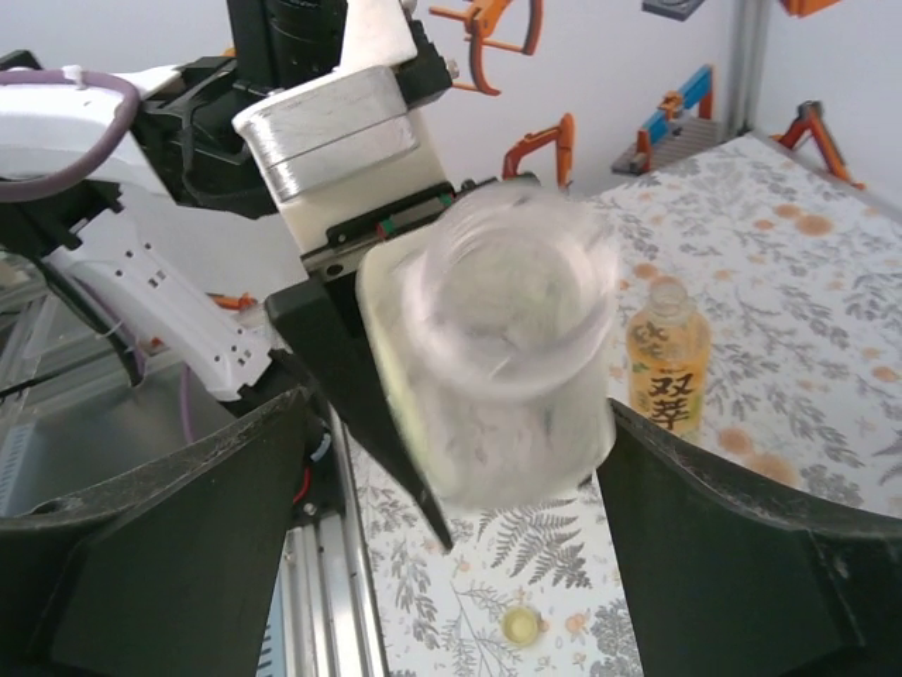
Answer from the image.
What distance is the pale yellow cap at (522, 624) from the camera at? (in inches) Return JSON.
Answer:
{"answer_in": 18.6}
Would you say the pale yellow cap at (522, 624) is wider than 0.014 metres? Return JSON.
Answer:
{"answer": true}
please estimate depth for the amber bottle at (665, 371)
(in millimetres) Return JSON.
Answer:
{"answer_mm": 416}
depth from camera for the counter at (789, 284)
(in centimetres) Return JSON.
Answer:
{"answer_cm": 63.8}
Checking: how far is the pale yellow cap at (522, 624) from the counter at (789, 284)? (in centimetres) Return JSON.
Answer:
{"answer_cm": 48.1}
